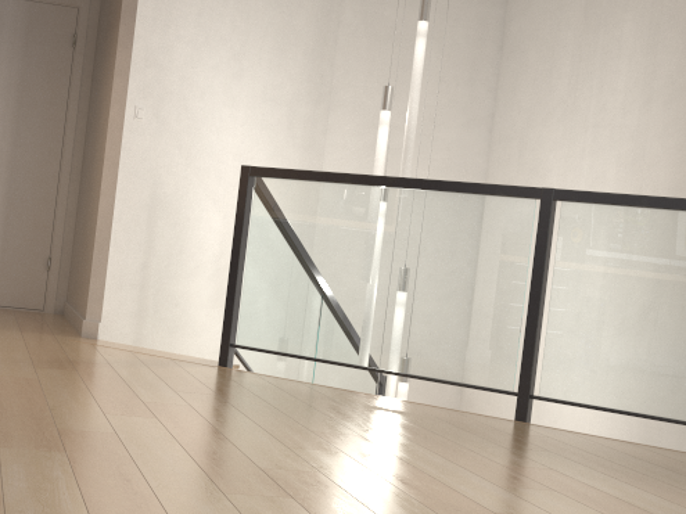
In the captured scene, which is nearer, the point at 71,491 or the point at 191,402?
the point at 71,491

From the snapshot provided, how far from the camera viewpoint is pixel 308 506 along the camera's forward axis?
299 centimetres

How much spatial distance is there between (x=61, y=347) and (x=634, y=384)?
2728 millimetres

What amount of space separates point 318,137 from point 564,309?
3604 mm

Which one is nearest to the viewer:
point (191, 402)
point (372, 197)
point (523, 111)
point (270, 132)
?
point (191, 402)

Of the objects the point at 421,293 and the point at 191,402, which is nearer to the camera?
the point at 191,402

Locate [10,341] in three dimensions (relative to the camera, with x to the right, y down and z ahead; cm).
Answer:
(-165, 42, 598)

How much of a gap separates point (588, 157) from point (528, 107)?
3.26ft

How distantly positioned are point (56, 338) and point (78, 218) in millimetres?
1701

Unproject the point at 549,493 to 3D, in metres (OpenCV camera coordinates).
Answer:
(0.59, 0.68, 3.62)

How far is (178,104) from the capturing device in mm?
7076

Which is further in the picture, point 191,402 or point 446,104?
point 446,104

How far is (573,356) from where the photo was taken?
5256 mm

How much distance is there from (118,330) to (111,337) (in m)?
0.07

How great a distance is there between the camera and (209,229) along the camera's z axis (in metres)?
7.50

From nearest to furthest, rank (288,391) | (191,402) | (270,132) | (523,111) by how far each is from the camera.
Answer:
(191,402)
(288,391)
(270,132)
(523,111)

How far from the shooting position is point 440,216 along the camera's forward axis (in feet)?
18.3

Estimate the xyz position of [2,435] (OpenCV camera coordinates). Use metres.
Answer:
(-0.96, 0.50, 3.39)

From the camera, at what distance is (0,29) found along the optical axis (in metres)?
7.97

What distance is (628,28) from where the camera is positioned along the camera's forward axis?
23.9ft

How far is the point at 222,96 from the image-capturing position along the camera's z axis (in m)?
7.47

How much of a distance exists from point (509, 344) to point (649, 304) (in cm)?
62

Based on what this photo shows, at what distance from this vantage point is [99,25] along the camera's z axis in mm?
8063
